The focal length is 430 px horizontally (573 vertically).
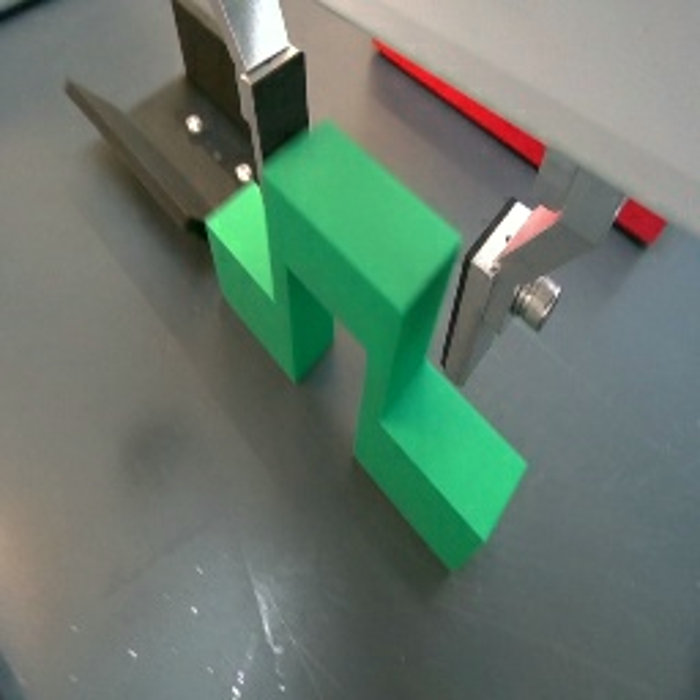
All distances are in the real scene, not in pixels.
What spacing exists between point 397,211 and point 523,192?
18.9 centimetres

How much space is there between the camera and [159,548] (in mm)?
188

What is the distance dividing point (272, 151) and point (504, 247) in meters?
0.09

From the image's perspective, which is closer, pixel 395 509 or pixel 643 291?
pixel 395 509

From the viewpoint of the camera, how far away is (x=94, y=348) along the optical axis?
0.742 feet

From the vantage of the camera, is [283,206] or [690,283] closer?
[283,206]

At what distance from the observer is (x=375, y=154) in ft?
0.97

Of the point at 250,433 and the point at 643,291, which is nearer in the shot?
the point at 250,433

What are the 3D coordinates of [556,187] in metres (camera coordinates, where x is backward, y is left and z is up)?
(-0.089, -0.045, 0.026)

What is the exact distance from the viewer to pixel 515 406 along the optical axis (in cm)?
22.2

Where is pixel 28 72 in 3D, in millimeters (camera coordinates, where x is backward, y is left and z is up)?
(-316, 234, 156)

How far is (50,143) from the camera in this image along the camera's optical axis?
0.29 meters

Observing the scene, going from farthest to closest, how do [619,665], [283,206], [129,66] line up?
[129,66]
[619,665]
[283,206]

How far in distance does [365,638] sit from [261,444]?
81 millimetres

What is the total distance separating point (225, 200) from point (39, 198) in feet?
0.39

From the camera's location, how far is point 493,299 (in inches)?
4.37

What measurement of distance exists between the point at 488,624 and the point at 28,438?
223mm

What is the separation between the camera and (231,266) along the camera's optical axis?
0.21 meters

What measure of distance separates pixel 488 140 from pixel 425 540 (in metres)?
0.22

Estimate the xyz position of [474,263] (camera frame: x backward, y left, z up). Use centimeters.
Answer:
(-10.7, -3.3, 1.6)

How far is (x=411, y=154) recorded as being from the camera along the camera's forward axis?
296 millimetres

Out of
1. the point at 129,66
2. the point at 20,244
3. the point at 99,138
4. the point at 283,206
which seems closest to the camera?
the point at 283,206

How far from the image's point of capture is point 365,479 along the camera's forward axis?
204 mm
